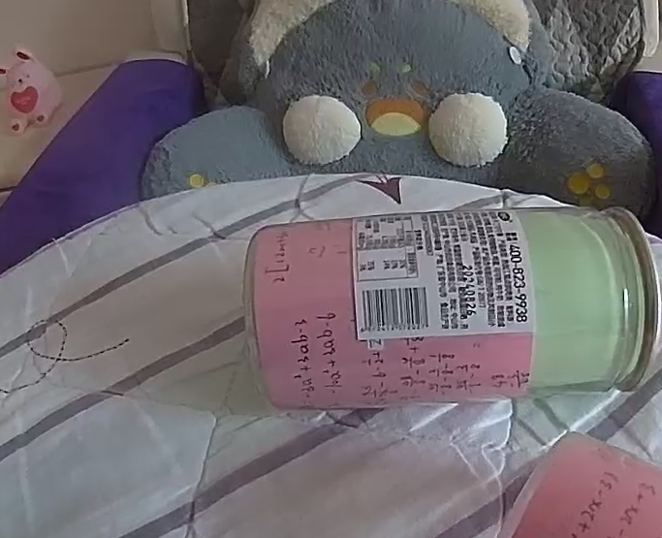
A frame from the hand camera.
At what distance from the camera does the spot at pixel (626, 126) appear? Roughly is fine. Use a full sentence.
The distance between the camera and the spot at pixel (626, 126) comes out to 638mm.
Tell me how far into the scene the spot at pixel (226, 4) sits, measured from the camera. Roughly is fine. Use a full sentence.
The estimated depth of the spot at pixel (226, 4) from the camera is 843mm.
What's the distance from my viewpoint to the spot at pixel (374, 532)? Roughly is fine. Use a full sentence.
The spot at pixel (374, 532) has a depth from the camera of 183mm.
How far is the spot at pixel (226, 4) from the spot at pixel (542, 247)? Roughly is fine. Use a full sentence.
The 3D distance between the spot at pixel (226, 4) and the spot at pixel (542, 247) comes to 804mm.
How far away from the viewer does the spot at pixel (541, 363) sit? Roughly is fine. Use a full sentence.
The spot at pixel (541, 363) is at a depth of 181mm.
How far is the spot at pixel (542, 247) from where the picture was taken? Roughly is fine. Use a full sentence.
From where the picture was taken, the spot at pixel (542, 247) is about 181mm away.
